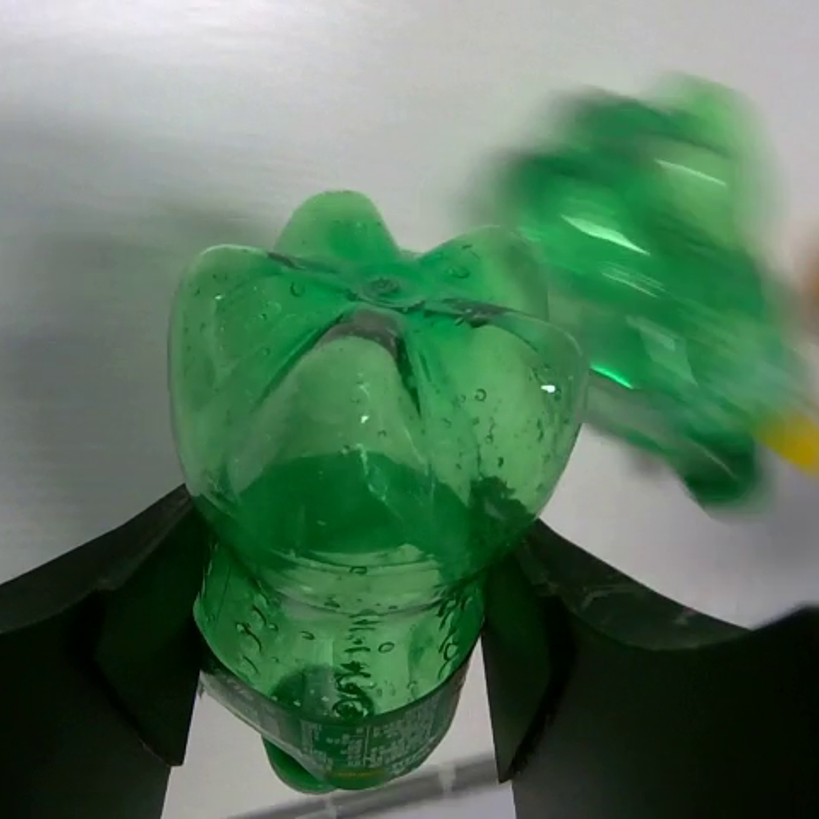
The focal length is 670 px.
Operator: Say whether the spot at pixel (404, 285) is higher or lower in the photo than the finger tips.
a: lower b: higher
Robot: b
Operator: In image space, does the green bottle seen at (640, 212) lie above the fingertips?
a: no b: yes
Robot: b
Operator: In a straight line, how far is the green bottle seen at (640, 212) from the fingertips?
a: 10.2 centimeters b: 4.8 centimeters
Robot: a
